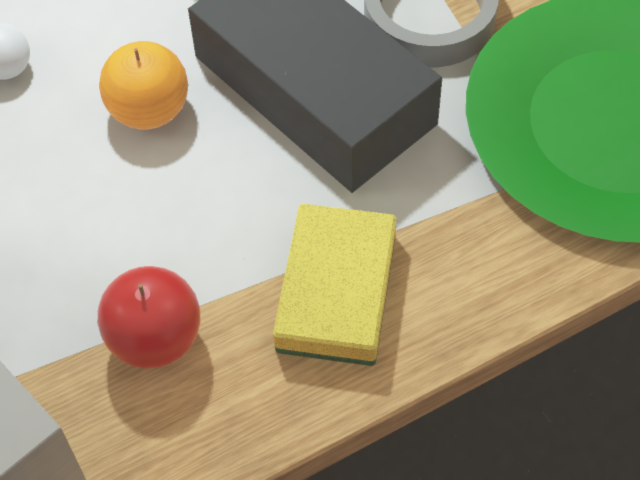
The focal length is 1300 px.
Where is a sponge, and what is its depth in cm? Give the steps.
Position in the image: (335, 284)
Edge pixels: (323, 358), (345, 209)
Span in the image = sqrt((345 - 323)**2 + (358 - 209)**2) = 151 px
Actual span ~ 10.0 cm
Distance from the camera = focal length * actual span / span in the image = 1300 * 10.0 / 151 = 86.1 cm
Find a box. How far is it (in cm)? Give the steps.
Position in the image: (321, 79)
Edge pixels: (267, 118), (360, 12)
Span in the image = sqrt((360 - 267)**2 + (118 - 12)**2) = 141 px
Actual span ~ 9.7 cm
Distance from the camera = focal length * actual span / span in the image = 1300 * 9.7 / 141 = 89.4 cm
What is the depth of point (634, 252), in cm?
85.2
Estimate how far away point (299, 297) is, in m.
0.81
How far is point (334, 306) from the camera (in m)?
0.81
